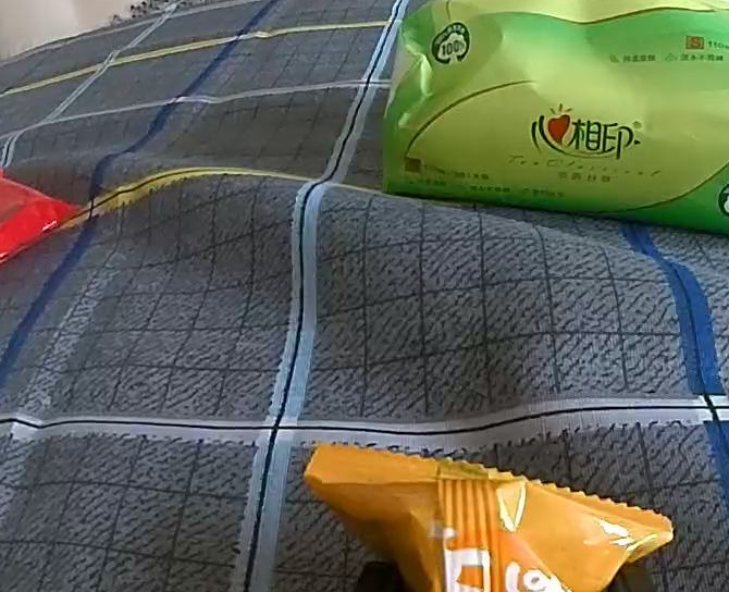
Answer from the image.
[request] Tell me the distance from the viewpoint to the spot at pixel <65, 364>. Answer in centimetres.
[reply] 19.1 cm
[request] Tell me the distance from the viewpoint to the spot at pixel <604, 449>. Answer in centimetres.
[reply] 13.4 cm
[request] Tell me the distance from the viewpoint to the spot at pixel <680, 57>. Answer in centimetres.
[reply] 17.5 cm
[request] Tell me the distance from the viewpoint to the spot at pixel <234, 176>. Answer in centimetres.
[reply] 23.2 cm
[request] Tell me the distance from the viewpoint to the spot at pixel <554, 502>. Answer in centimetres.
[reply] 9.7 cm
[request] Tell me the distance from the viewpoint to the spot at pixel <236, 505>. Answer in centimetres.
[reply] 14.2 cm
